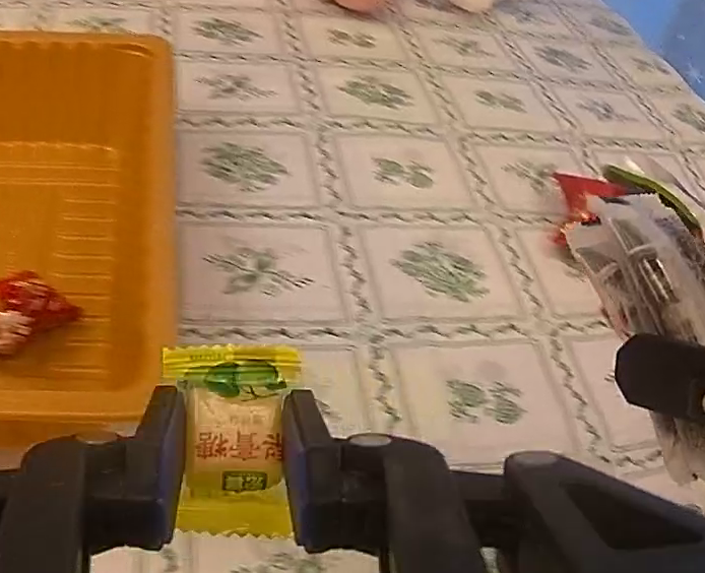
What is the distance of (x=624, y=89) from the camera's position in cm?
63.8

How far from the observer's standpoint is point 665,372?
0.188 m

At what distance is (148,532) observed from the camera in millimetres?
93

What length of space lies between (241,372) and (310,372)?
0.204 m

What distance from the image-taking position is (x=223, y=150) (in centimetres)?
46.4

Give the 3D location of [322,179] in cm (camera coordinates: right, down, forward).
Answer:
(-1.8, -6.6, 46.5)

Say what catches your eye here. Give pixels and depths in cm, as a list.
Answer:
- white tablecloth (360,149): 49.2 cm
- yellow candy (235,444): 14.2 cm
- red-wrapped candy (14,317): 30.5 cm

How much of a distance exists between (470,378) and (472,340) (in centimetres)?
2.6

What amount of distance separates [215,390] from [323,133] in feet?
1.204

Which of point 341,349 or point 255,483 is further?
point 341,349

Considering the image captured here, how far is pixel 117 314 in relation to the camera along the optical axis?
34.3cm

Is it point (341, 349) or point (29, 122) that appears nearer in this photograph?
point (341, 349)

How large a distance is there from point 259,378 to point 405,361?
0.740 feet

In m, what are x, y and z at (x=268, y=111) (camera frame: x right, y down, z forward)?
(-0.056, -0.118, 0.500)

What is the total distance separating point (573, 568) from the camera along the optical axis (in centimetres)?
7.4

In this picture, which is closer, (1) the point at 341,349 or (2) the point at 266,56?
(1) the point at 341,349

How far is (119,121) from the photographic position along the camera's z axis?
434 mm

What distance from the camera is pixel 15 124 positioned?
0.422 m
